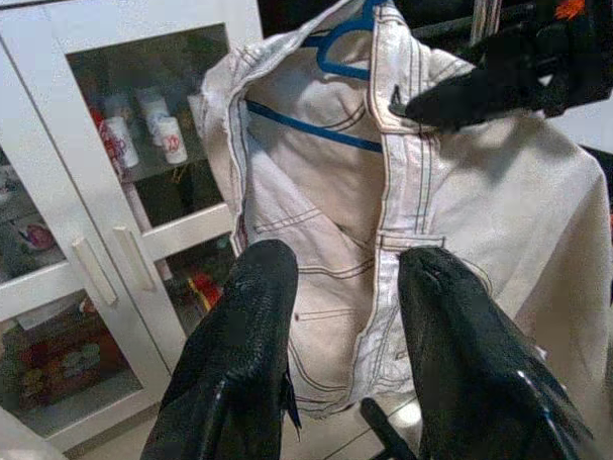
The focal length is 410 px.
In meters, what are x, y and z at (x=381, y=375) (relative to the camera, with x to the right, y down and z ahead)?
(0.058, 0.114, 0.316)

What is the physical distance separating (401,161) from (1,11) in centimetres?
53.1

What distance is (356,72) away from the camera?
28.5 centimetres

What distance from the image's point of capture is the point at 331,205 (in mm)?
324

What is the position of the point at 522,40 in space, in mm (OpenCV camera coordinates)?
(108, -94, 200)

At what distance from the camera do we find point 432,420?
7.5cm

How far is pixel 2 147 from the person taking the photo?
1.831 feet

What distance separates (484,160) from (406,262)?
215 mm

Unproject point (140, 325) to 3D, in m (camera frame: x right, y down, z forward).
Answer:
(-0.322, 0.185, 0.796)

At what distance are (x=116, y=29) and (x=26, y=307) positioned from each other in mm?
468

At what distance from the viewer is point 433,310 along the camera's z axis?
0.249ft

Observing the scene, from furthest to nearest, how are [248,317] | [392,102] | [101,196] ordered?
[101,196], [392,102], [248,317]

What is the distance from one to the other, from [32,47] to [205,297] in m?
0.546

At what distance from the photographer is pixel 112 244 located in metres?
0.696

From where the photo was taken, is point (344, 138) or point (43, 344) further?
point (43, 344)

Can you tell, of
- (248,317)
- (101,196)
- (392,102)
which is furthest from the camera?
(101,196)

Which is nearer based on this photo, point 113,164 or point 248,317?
point 248,317

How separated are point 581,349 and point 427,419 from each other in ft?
1.083

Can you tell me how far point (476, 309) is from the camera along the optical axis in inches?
2.69

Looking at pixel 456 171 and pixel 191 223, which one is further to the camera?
pixel 191 223

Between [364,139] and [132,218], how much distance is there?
52.2 cm

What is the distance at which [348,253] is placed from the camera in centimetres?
32.0

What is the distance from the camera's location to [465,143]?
0.890 ft
